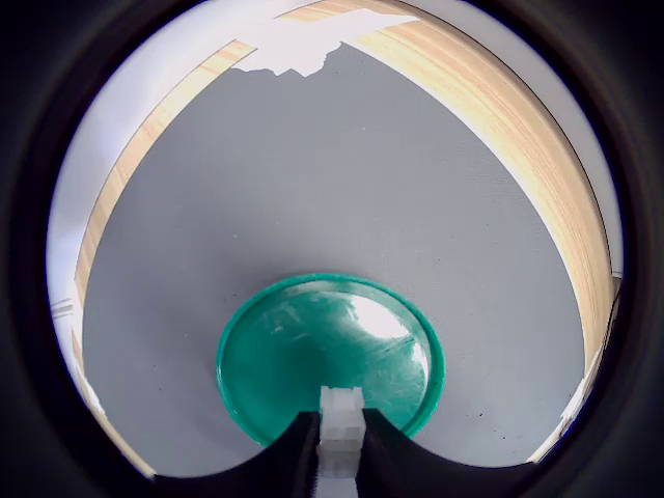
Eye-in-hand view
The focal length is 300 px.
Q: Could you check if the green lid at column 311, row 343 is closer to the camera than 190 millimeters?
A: Yes
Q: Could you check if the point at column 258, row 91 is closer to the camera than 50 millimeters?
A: No
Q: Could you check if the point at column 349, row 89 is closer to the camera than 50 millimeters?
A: No
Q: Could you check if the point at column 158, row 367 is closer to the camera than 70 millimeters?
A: No
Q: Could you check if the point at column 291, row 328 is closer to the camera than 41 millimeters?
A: No
